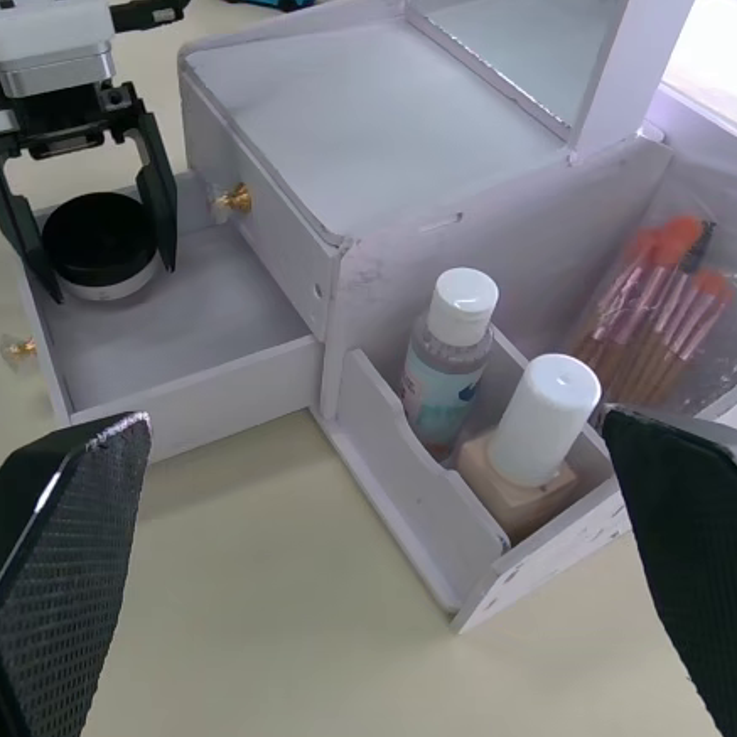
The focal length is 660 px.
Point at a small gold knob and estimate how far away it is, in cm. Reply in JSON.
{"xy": [236, 199], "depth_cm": 29.5}
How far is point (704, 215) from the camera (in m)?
0.30
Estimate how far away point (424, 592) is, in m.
0.28
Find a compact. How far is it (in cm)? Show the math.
Position in the image: (98, 236)
Edge pixels: (87, 194), (113, 298)
Size in the image = sqrt((113 - 87)^2 + (298 - 194)^2) = 107 px
Real size ≈ 5.6 cm
Depth = focal length * real size / size in the image = 660 * 5.6 / 107 = 34.5 cm
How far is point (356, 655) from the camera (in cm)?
26.2
